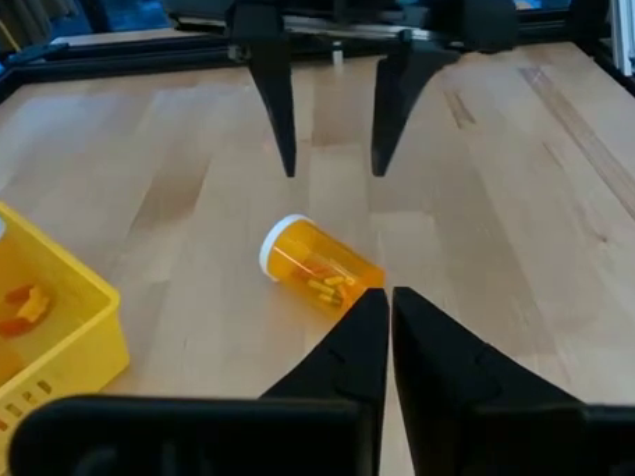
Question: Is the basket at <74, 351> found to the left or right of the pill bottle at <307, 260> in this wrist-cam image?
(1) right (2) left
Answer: 2

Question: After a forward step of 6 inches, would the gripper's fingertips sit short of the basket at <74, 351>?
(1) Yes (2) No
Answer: 2

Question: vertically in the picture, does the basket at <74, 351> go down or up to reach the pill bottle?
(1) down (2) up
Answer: 2

